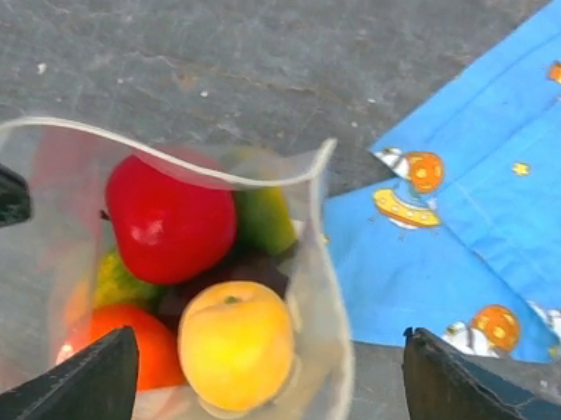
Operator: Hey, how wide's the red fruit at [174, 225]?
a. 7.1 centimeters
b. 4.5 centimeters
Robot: a
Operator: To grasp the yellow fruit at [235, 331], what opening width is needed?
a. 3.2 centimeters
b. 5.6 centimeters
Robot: b
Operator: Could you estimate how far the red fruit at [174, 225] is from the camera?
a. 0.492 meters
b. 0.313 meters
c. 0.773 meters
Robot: b
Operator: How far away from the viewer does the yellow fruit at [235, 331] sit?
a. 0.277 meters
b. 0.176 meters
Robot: a
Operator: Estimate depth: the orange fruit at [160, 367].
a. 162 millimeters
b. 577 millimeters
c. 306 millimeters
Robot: c
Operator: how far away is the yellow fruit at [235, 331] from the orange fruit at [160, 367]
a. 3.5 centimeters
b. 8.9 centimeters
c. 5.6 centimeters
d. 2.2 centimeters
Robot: c
